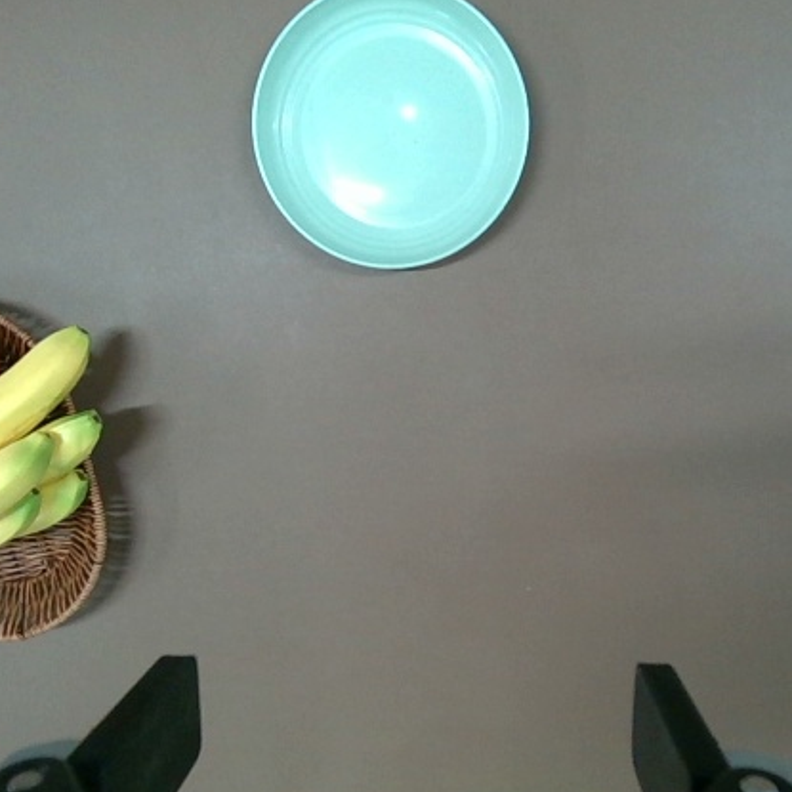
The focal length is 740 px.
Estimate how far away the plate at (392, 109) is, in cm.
53.0
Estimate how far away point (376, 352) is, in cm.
57.9
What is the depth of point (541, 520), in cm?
60.0
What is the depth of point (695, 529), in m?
0.60
